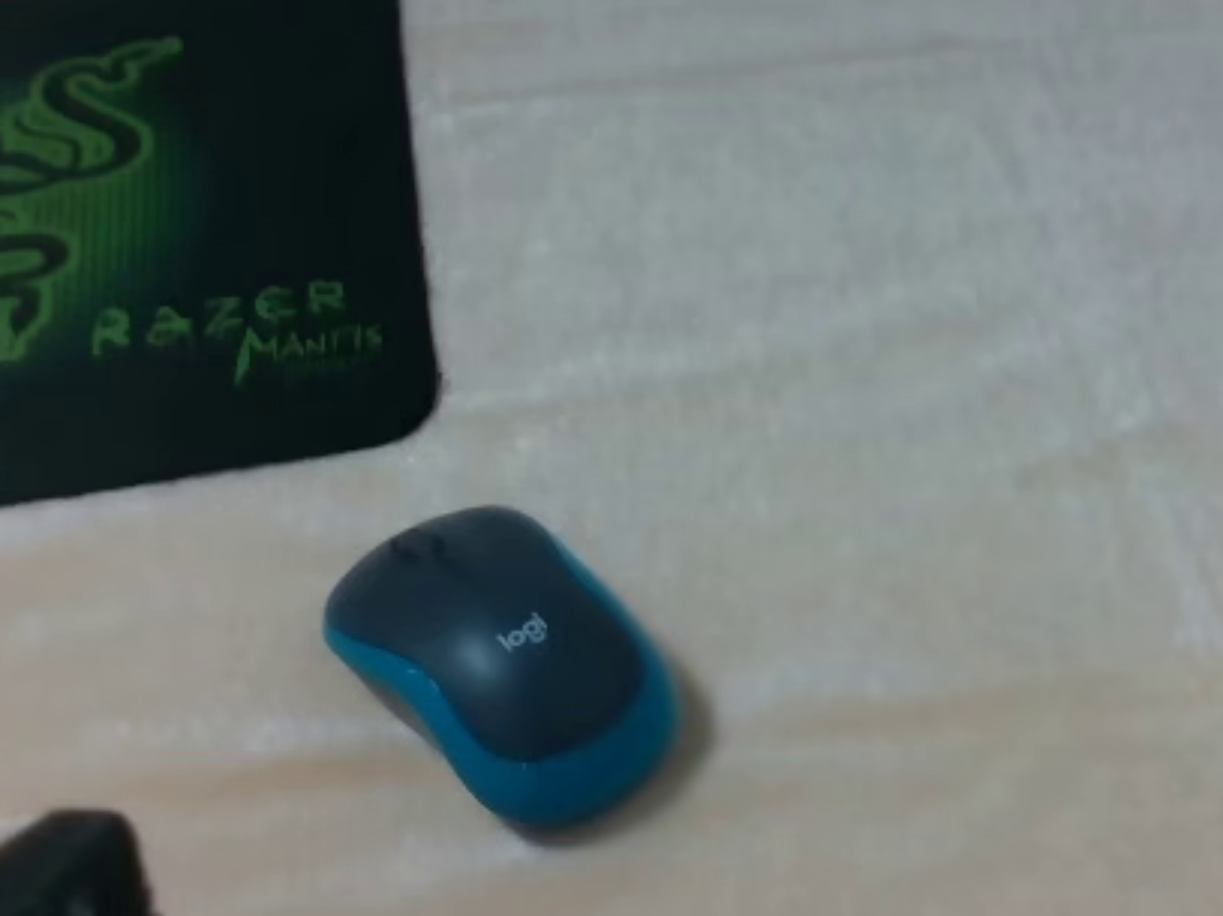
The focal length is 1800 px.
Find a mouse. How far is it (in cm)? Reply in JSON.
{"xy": [473, 620], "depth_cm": 40.3}
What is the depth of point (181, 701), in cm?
43.6
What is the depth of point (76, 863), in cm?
10.7
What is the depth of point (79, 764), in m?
0.425
